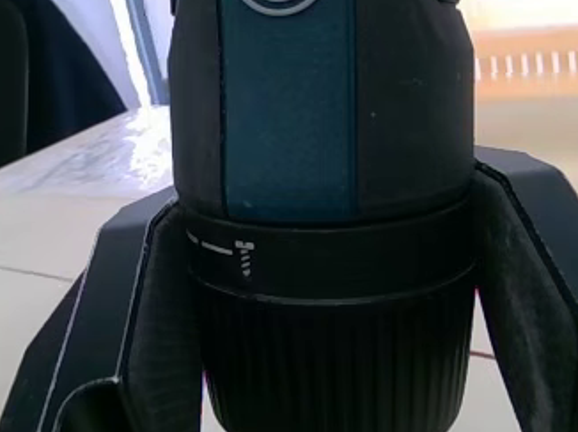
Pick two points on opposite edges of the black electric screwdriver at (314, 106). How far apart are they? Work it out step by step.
Physical size ≈ 3.5 cm
Edge pixels: (173, 112), (473, 100)
Size in the image = sqrt((473 - 173)^2 + (112 - 100)^2) = 300 px
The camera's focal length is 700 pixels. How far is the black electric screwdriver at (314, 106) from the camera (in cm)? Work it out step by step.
Distance = focal length * physical size / size in the image = 700 * 3.5 / 300 = 8.2 cm
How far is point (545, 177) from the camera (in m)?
0.08
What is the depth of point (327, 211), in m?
0.08
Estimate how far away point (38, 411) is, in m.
0.06
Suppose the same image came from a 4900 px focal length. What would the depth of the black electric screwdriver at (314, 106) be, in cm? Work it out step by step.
Distance = focal length * physical size / size in the image = 4900 * 3.5 / 300 = 57.2 cm
